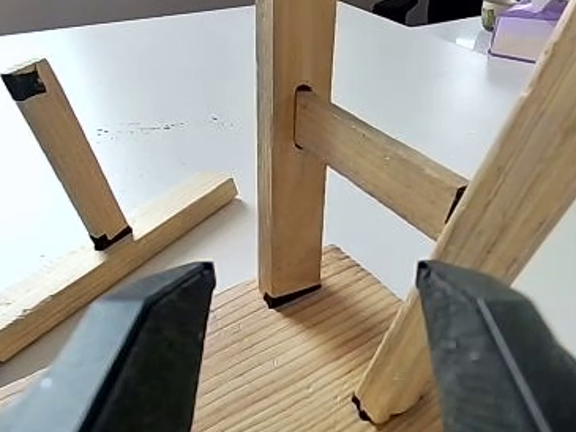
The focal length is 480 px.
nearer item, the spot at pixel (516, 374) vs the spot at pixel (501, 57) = spot at pixel (516, 374)
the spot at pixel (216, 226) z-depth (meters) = 0.375
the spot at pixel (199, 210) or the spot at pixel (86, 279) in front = spot at pixel (86, 279)
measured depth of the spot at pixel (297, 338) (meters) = 0.250
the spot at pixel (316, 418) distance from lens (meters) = 0.211
